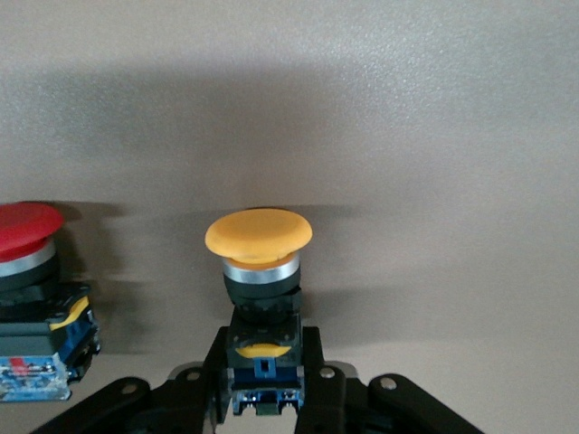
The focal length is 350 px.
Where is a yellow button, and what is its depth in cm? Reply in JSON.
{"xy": [260, 235], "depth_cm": 12.5}
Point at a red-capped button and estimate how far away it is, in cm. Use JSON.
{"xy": [27, 221], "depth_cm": 13.0}
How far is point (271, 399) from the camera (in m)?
0.136
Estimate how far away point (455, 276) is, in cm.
15.7
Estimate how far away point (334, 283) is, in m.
0.159
